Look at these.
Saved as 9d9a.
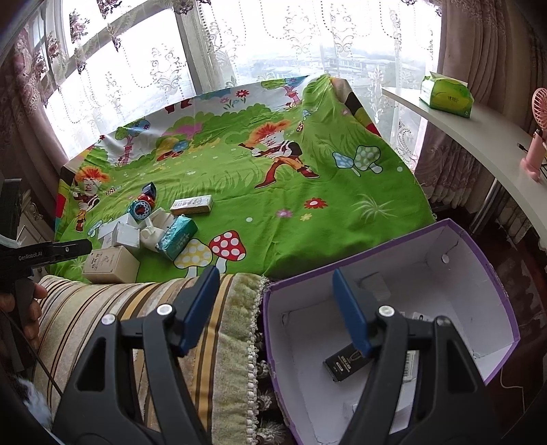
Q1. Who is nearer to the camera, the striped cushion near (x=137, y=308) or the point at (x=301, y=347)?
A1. The striped cushion near (x=137, y=308) is closest.

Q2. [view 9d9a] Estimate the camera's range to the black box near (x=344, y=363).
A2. Estimated at 21.1 centimeters.

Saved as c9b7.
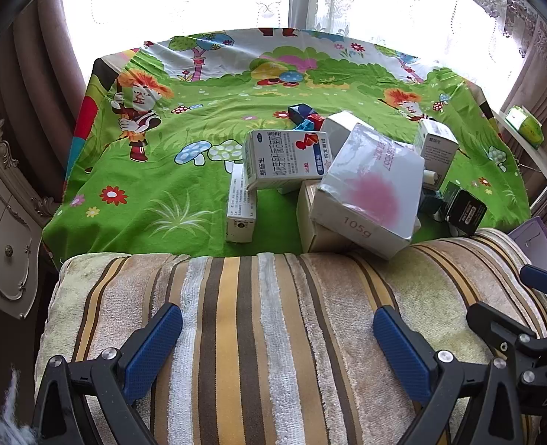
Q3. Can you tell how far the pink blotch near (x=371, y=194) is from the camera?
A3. It's 13.3 centimeters away.

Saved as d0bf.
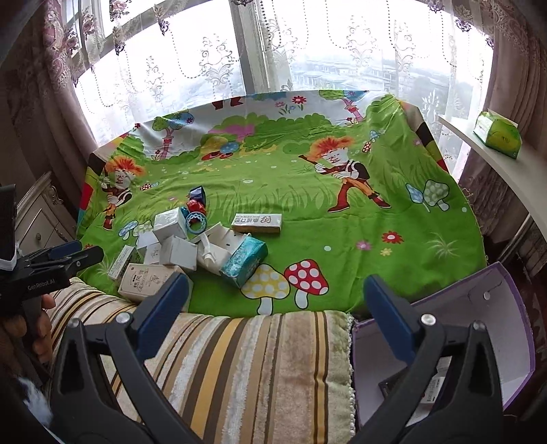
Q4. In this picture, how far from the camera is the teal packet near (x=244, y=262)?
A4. The depth is 27.0 centimeters.

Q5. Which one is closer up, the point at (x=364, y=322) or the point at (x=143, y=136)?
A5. The point at (x=364, y=322) is closer.

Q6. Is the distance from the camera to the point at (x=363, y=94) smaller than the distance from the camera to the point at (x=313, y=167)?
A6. No

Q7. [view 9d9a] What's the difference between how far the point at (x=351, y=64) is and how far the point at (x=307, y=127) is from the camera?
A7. Roughly 13.7 centimeters farther from the camera.

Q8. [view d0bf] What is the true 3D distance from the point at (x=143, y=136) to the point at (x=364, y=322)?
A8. That's roughly 79.1 centimeters.

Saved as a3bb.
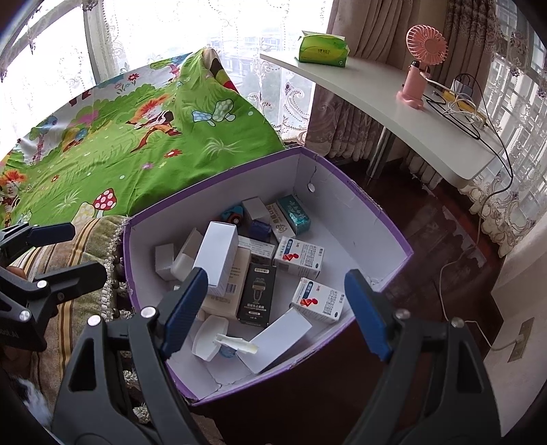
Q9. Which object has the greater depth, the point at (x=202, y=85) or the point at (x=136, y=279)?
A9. The point at (x=202, y=85), I'd say.

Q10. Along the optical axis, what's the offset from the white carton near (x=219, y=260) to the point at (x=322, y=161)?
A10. 8.8 centimeters.

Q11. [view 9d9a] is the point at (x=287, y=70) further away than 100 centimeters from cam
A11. No

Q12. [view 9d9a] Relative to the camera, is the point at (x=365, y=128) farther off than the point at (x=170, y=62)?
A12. No

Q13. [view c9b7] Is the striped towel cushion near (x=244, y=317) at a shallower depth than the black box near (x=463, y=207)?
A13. Yes

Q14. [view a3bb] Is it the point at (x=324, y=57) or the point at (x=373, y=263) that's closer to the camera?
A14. Closer: the point at (x=373, y=263)

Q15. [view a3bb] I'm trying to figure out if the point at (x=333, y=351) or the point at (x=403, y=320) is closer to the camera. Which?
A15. The point at (x=403, y=320), I think.

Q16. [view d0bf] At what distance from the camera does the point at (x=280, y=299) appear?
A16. Estimated at 25.2 centimeters.

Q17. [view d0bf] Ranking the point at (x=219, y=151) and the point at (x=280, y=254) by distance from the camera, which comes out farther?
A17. The point at (x=219, y=151) is the farther one.

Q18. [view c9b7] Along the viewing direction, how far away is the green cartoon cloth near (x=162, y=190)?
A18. 22.5 centimeters from the camera.

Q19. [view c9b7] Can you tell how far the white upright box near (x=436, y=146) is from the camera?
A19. Approximately 18.4 centimeters.

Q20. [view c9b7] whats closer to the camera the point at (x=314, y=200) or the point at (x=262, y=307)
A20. The closer one is the point at (x=262, y=307).

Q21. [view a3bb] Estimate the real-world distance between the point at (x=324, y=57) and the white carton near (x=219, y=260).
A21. 54.1 centimeters or so.

